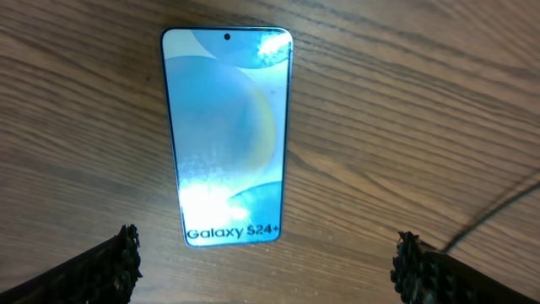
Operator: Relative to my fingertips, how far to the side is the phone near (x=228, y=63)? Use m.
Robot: 0.024 left
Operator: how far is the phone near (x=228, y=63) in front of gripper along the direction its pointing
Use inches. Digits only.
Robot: 3.7
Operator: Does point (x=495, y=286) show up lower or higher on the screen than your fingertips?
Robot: lower
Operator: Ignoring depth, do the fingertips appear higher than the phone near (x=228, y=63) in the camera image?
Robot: no
